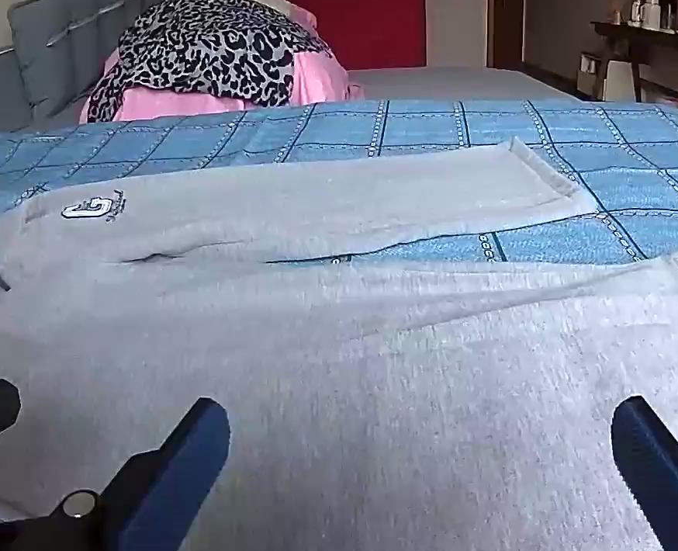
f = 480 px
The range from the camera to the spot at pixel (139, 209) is 0.542 m.
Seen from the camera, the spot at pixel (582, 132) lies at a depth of 0.678 m.
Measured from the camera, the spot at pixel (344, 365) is 0.268 m away.
